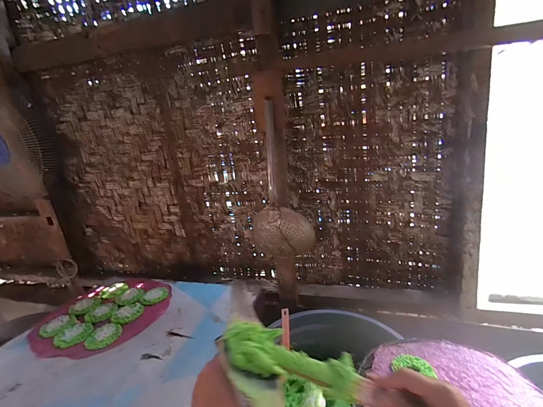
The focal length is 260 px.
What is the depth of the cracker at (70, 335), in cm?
68.4
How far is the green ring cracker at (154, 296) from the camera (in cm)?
81.8
